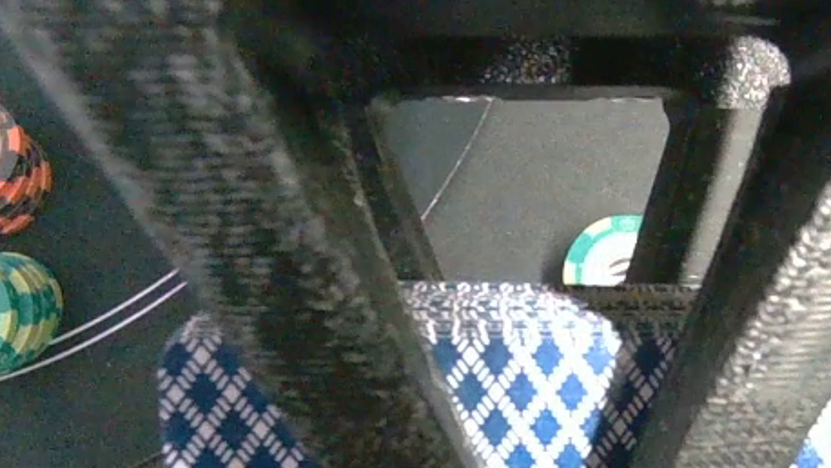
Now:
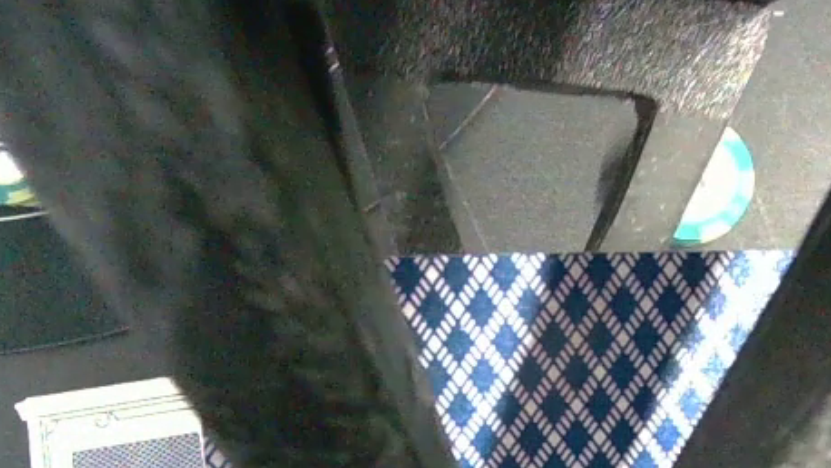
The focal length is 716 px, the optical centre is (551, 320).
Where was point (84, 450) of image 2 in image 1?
out of view
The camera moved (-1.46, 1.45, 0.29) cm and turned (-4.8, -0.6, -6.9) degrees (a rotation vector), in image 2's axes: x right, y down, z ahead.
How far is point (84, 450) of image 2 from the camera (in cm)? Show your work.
In image 1: out of view, so can't triangulate
Estimated depth ≈ 21.5 cm
